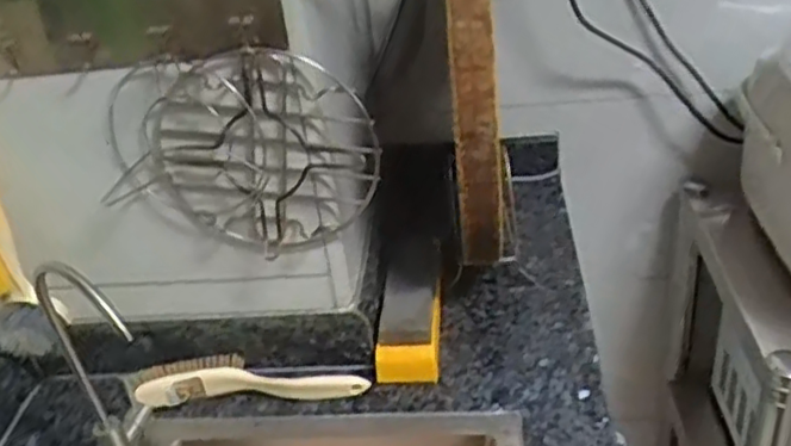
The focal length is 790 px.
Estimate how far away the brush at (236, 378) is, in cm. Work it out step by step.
Opposite edges: (132, 391), (368, 380)
True size across the view ≈ 23.9 cm
Apparent size = √((368 - 132)² + (391 - 380)²) = 236 px
Depth = focal length × true size / apparent size = 790 × 23.9 / 236 = 80.0 cm
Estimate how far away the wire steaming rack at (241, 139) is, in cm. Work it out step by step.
Opposite edges: (112, 146), (380, 146)
True size across the view ≈ 24.4 cm
Apparent size = 380 - 112 = 268 px
Depth = focal length × true size / apparent size = 790 × 24.4 / 268 = 71.9 cm
